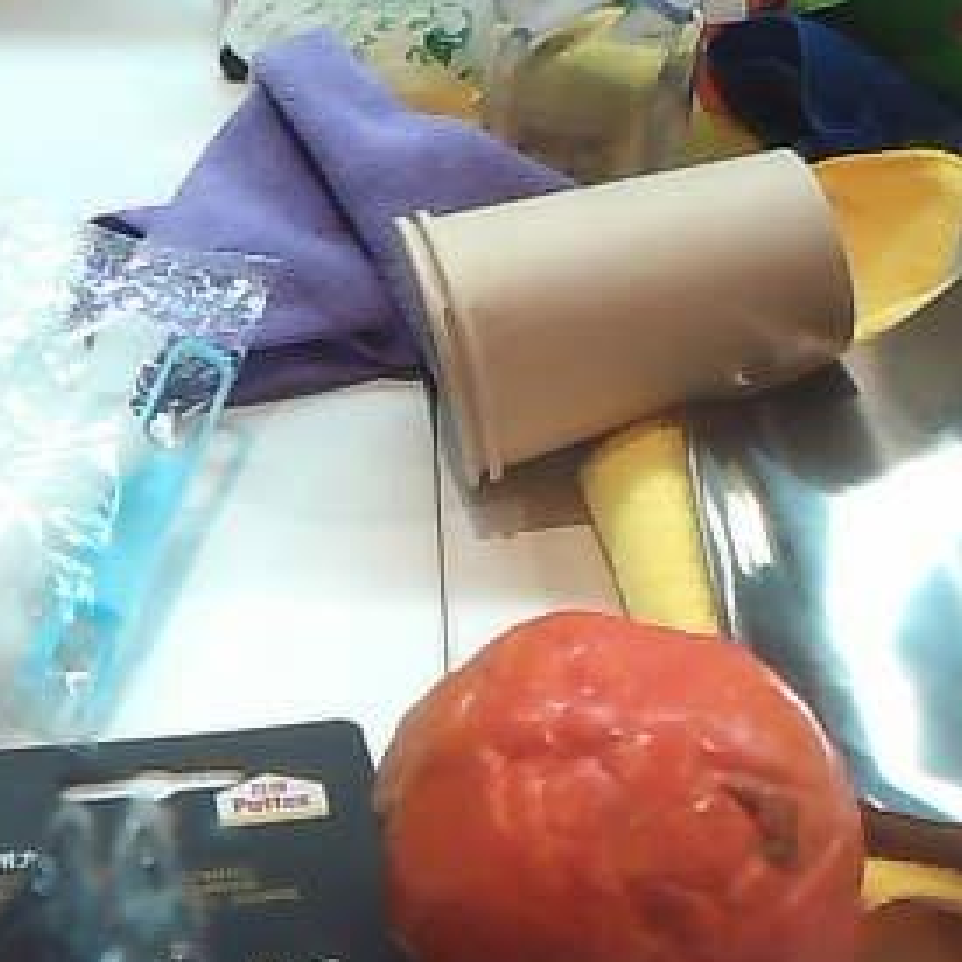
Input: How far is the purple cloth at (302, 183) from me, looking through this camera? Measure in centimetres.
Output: Around 47.2 centimetres.
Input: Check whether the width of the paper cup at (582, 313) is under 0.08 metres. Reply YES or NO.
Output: YES
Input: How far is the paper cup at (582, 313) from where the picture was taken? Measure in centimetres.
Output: Somewhere near 36.8 centimetres.
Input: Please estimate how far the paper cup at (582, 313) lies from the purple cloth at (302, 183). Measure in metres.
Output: About 0.127 metres apart.
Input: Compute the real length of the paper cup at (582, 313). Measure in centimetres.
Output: I'd guess 10.1 centimetres.
